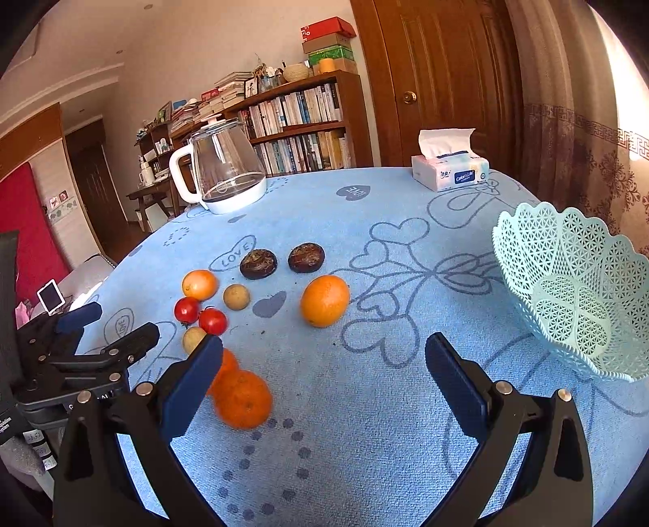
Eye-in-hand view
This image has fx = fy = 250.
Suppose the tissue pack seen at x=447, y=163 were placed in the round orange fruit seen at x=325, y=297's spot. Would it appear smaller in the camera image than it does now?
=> no
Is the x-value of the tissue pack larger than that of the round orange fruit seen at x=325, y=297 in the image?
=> yes
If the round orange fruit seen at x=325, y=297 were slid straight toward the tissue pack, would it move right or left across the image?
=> right
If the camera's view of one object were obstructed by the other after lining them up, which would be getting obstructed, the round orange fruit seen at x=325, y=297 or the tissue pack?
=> the tissue pack
